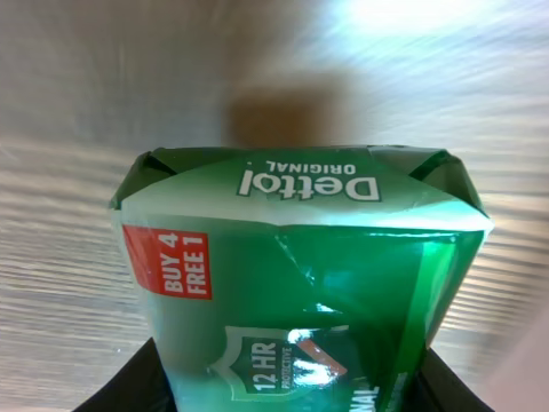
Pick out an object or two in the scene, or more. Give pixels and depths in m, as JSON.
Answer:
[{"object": "green Dettol soap pack", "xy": [305, 286], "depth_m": 0.051}]

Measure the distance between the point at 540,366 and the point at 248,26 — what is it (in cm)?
20.1

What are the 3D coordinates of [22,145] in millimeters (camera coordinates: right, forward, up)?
(-80, 122, 19)

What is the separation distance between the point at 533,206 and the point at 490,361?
0.089 meters

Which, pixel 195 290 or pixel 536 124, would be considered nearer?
pixel 195 290

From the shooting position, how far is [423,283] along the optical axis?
5.0cm

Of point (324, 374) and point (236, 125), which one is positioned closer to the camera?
point (324, 374)

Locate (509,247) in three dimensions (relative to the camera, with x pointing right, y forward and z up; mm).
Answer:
(89, 134, -16)

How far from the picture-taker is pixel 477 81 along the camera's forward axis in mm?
103

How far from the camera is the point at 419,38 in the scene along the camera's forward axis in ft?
0.321

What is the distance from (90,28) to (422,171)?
0.309 feet

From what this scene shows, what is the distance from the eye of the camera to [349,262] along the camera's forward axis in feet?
0.162

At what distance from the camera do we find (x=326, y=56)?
4.01 inches

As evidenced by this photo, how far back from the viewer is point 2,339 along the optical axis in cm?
17.5

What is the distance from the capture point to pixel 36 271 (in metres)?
0.151

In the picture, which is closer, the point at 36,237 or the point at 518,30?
the point at 518,30

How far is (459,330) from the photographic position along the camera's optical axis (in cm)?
16.1
